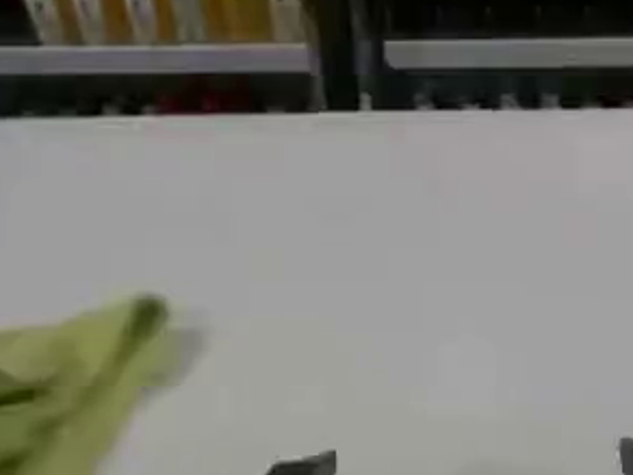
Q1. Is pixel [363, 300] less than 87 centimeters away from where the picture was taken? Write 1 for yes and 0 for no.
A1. 1

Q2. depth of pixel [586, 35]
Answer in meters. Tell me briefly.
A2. Seen from the camera, pixel [586, 35] lies at a depth of 1.019 meters.

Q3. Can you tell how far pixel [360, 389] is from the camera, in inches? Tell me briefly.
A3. Pixel [360, 389] lies at roughly 12.8 inches from the camera.

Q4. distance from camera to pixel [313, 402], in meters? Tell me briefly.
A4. Pixel [313, 402] appears at a camera distance of 0.320 meters.

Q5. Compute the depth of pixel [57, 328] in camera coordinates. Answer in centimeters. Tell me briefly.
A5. Seen from the camera, pixel [57, 328] lies at a depth of 39.3 centimeters.

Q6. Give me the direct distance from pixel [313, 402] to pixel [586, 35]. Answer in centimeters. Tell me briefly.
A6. A straight line from pixel [313, 402] to pixel [586, 35] would be 88.2 centimeters long.

